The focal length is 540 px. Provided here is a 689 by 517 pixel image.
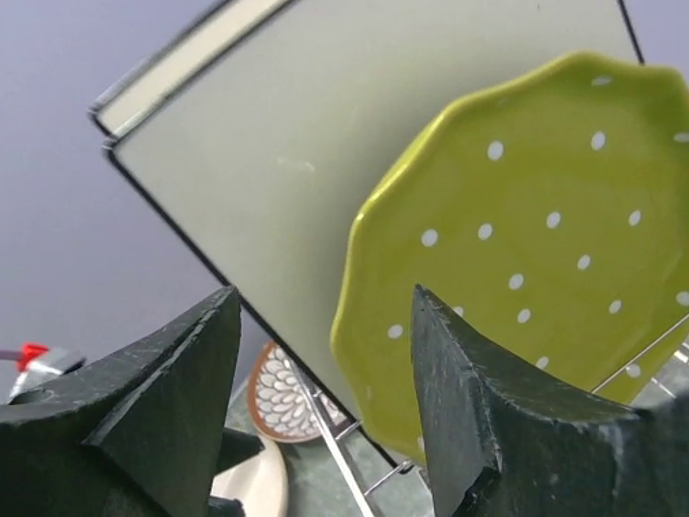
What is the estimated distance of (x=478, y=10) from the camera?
0.711 ft

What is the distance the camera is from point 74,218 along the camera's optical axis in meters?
0.663

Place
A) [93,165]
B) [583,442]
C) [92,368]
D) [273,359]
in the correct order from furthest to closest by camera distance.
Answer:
[273,359] → [93,165] → [92,368] → [583,442]

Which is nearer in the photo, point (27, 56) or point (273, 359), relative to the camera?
point (27, 56)

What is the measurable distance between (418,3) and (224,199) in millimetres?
111

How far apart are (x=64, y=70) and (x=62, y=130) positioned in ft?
0.228

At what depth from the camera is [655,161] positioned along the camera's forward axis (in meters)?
0.233

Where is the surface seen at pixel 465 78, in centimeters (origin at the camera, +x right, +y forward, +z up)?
(5.2, 22.8, 7.8)

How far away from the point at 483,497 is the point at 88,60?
694mm

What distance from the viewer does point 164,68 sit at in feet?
0.735

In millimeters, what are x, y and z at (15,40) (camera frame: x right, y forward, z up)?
(-362, 572, 240)

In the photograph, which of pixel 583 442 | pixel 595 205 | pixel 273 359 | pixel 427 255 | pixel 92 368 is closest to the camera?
pixel 583 442

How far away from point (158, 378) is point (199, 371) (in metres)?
0.022

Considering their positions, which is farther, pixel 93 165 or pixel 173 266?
pixel 173 266

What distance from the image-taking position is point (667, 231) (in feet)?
0.817

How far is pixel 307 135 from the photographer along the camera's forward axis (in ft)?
0.716

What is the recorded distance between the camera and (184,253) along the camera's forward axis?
77.2cm

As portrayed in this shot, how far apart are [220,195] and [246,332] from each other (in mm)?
689

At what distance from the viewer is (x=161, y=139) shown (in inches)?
7.66

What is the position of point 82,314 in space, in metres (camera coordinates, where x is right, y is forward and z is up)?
(-0.343, 0.701, -0.073)

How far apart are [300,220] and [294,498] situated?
56.2cm

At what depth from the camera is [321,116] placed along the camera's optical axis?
21.7 cm
